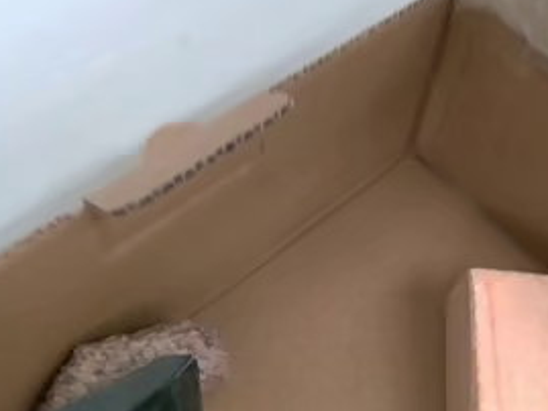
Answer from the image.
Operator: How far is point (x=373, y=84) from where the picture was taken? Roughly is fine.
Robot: Somewhere near 29 centimeters.
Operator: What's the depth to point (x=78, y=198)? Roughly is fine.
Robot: 35 centimeters from the camera.
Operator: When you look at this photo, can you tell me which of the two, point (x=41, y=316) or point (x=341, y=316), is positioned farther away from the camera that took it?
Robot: Point (x=341, y=316), by depth.
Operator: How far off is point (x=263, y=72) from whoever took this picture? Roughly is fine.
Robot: Around 39 centimeters.
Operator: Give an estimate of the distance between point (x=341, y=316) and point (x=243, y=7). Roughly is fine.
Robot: Best guess: 17 centimeters.
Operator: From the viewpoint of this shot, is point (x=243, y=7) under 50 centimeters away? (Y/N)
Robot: Y
